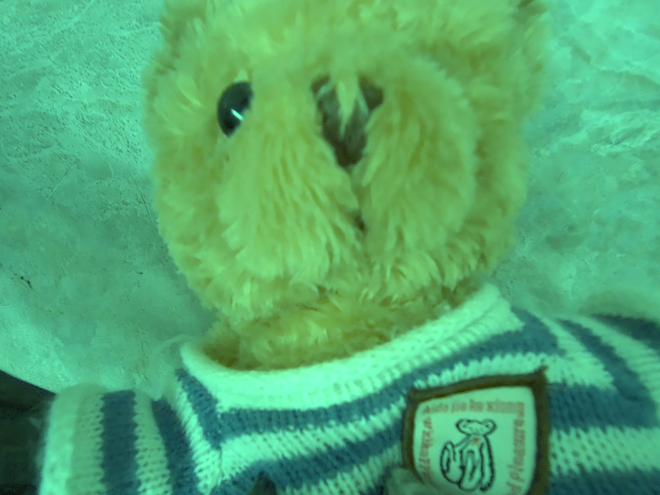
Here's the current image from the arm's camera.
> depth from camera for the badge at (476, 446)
7.5cm
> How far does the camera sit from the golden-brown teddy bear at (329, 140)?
8.4cm
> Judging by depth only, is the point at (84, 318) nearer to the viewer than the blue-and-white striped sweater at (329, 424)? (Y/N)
N
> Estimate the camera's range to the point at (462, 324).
8.4cm
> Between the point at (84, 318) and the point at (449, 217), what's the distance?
18.3cm
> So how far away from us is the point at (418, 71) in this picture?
8.7cm
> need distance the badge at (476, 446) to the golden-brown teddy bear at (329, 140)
7.2cm
